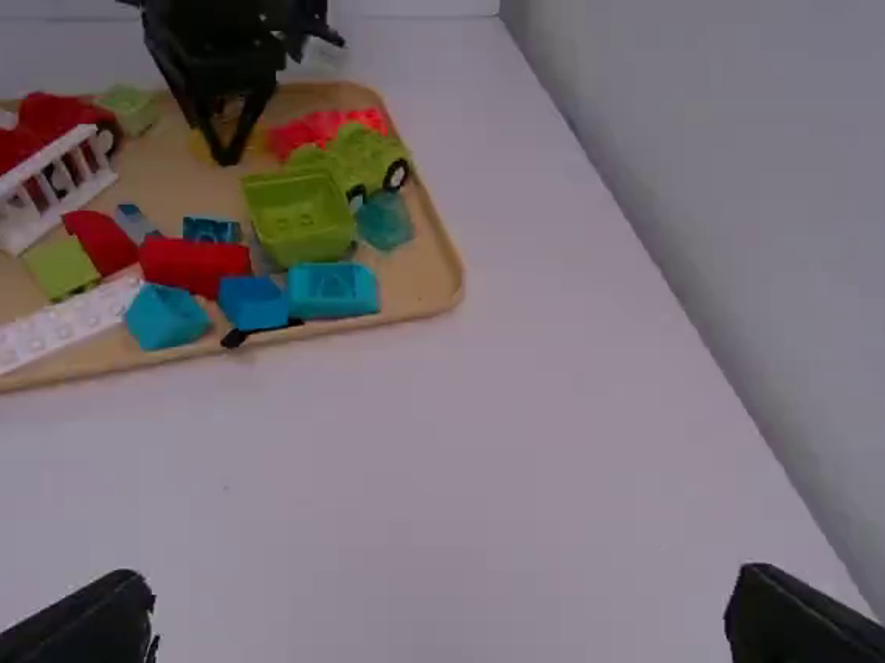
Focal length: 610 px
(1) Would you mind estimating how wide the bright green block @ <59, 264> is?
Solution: Somewhere near 3.2 cm.
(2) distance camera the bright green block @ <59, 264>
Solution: Roughly 37.0 cm.
